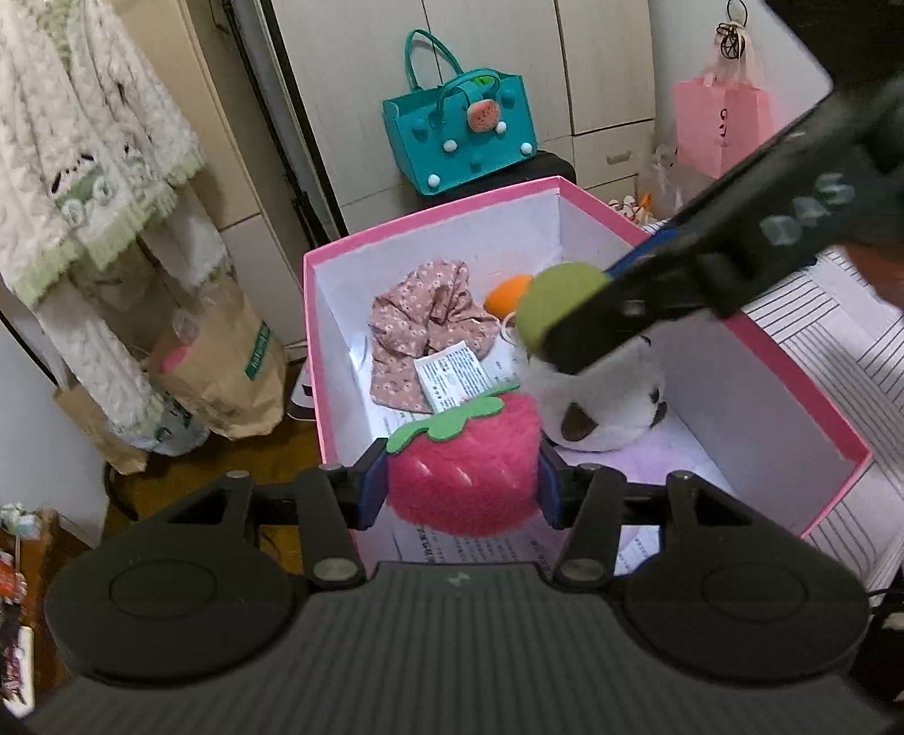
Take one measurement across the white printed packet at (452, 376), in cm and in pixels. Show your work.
Real size ≈ 4.2 cm
Endpoints: (422, 388), (480, 365)
Size in pixels = √((480 − 422)² + (388 − 365)²) = 62 px
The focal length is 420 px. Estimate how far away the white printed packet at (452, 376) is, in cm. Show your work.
Depth = focal length × real size / size in pixels = 420 × 4.2 / 62 = 28.5 cm
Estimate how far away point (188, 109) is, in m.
0.74
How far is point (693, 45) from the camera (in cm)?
80.6
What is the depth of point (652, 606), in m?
0.05
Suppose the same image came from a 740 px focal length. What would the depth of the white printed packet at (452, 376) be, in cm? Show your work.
Depth = focal length × real size / size in pixels = 740 × 4.2 / 62 = 50.1 cm
